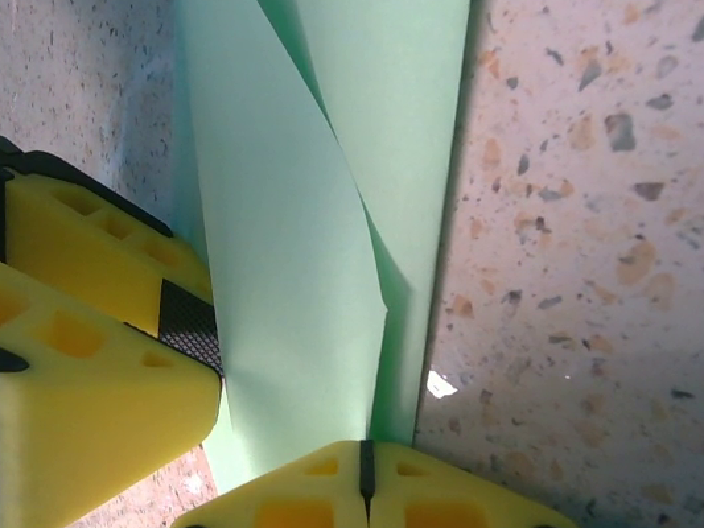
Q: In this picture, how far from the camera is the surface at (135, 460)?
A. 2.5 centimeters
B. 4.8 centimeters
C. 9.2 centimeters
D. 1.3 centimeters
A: C. 9.2 centimeters
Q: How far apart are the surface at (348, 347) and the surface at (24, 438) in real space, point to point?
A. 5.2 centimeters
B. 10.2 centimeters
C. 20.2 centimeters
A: A. 5.2 centimeters
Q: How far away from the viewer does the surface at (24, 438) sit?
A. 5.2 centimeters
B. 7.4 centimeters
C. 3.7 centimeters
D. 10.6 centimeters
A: B. 7.4 centimeters
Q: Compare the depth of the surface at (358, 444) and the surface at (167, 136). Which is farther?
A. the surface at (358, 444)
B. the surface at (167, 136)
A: B. the surface at (167, 136)
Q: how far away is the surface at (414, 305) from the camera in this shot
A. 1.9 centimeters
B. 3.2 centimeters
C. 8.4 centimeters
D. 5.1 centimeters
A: C. 8.4 centimeters
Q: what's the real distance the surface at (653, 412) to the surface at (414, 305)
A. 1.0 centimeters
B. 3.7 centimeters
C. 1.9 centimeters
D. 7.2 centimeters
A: B. 3.7 centimeters
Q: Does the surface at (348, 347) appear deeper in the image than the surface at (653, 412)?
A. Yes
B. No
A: A. Yes
